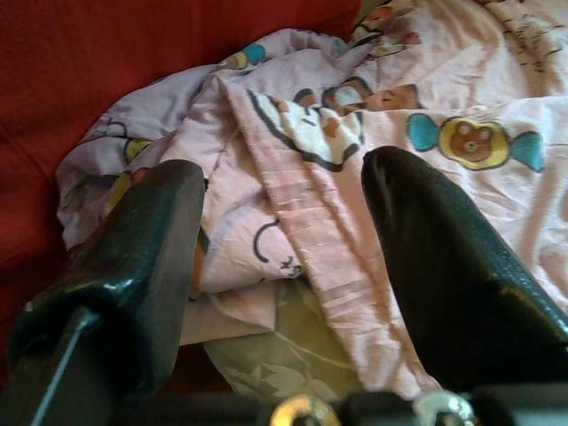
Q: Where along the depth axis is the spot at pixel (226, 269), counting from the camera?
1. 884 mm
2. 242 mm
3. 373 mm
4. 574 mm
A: 2. 242 mm
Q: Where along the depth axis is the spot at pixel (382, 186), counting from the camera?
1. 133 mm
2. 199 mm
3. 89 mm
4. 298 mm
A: 3. 89 mm
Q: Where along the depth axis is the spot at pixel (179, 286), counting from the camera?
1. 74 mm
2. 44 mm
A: 1. 74 mm
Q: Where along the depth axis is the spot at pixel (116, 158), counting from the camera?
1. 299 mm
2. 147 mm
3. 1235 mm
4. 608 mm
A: 1. 299 mm
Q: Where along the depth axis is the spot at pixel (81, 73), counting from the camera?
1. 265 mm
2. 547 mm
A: 1. 265 mm
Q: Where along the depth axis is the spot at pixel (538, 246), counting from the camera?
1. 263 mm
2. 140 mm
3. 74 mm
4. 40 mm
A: 1. 263 mm
